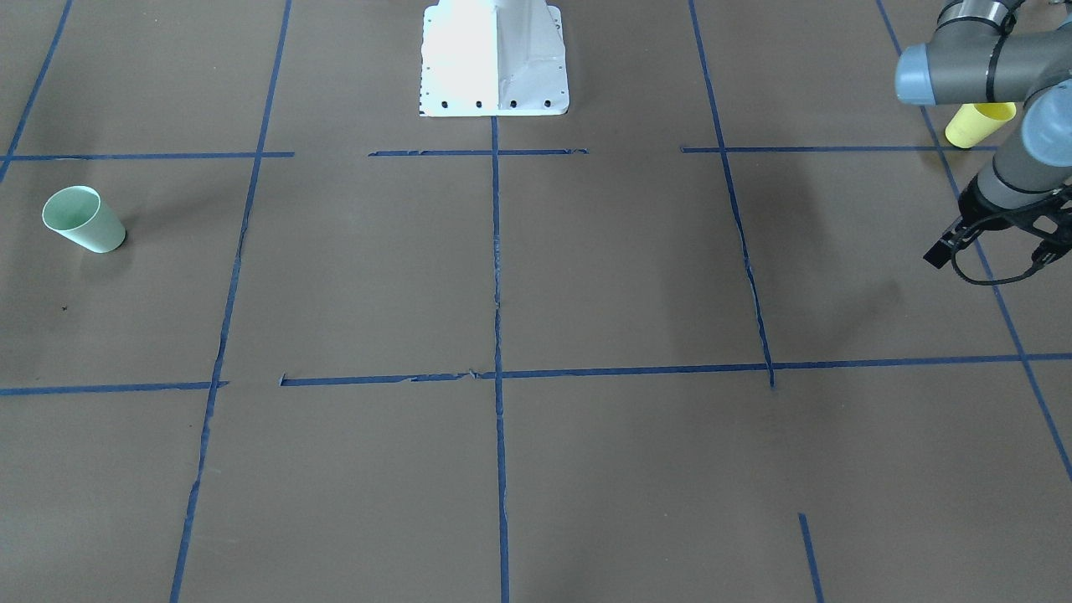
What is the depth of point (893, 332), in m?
0.890
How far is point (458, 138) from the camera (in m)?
1.003
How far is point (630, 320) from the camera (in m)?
0.879
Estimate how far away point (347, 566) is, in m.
0.727
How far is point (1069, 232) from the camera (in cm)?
66.9
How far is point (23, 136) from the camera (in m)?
0.964
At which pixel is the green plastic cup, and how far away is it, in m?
(79, 213), 0.866 m
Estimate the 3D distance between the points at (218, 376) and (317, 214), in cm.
28.7
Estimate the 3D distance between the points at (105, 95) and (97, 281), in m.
0.372
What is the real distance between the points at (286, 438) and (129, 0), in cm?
93.4
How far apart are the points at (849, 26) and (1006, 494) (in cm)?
90.7
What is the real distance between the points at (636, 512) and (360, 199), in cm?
63.8
